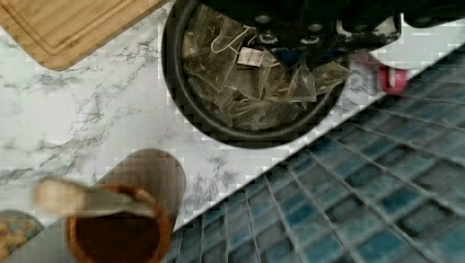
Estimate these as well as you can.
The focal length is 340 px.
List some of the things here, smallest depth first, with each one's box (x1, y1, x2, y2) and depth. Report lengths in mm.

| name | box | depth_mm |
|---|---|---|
| wooden-handled utensil | [33, 178, 155, 218] | 128 |
| clear plastic tea bag | [182, 5, 224, 59] | 268 |
| clear plastic tea bag | [184, 16, 249, 91] | 273 |
| clear plastic tea bag | [227, 52, 273, 100] | 274 |
| black round bowl | [162, 0, 344, 149] | 282 |
| clear plastic tea bag | [229, 100, 303, 130] | 283 |
| clear plastic tea bag | [188, 77, 235, 127] | 285 |
| brown wooden cup | [66, 185, 172, 263] | 354 |
| pink plastic object | [378, 66, 408, 95] | 365 |
| wooden cutting board | [0, 0, 166, 70] | 381 |
| bowl of nuts | [0, 210, 44, 262] | 398 |

